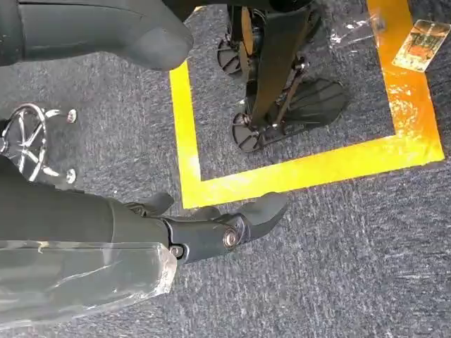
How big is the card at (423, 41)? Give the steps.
Physical span ~ 8.6 cm
Edges: (407, 68), (435, 22)
Span in the image = sqrt((435 - 407)**2 + (68 - 22)**2) = 54 px
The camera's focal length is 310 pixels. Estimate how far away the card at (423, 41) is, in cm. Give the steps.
Depth = focal length * physical span / span in the image = 310 * 8.6 / 54 = 49.4 cm
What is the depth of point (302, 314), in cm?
55.9
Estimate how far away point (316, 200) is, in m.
0.57
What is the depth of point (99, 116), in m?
0.96
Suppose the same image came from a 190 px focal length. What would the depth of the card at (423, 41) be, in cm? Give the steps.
Depth = focal length * physical span / span in the image = 190 * 8.6 / 54 = 30.3 cm
